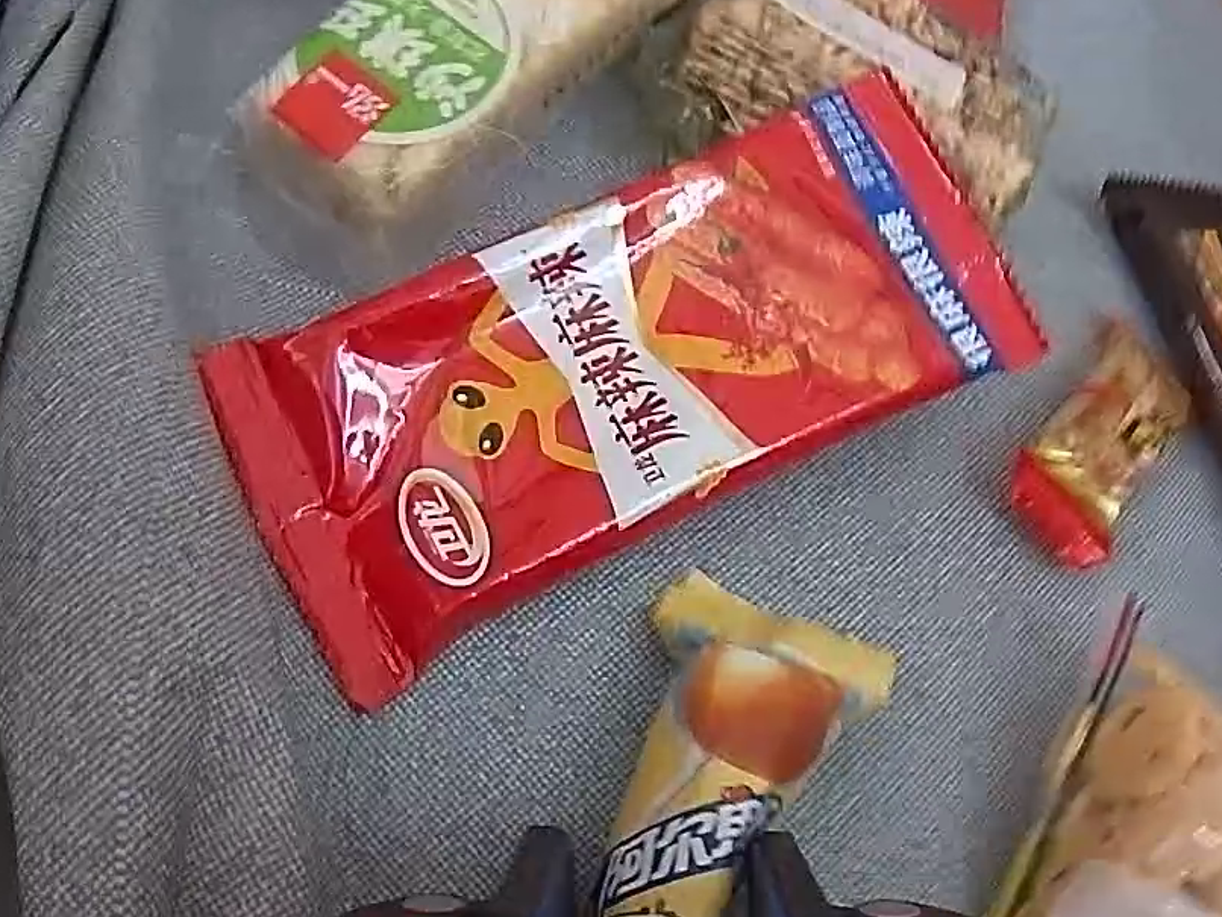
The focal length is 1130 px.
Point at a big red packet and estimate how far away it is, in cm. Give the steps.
Position in the image: (607, 394)
Endpoints: (542, 226), (690, 508)
Size in pixels = √((690 - 542)² + (508 - 226)²) = 318 px
Real size ≈ 5.5 cm
Depth = focal length · real size / size in pixels = 1130 · 5.5 / 318 = 19.5 cm
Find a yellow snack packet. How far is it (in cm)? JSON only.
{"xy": [698, 788], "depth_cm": 14.8}
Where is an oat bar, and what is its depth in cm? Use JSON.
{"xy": [819, 46], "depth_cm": 21.9}
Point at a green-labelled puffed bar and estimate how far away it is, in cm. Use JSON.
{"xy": [470, 31], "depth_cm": 18.6}
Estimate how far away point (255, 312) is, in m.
0.187
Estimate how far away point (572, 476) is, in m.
0.182
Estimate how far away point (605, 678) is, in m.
0.183
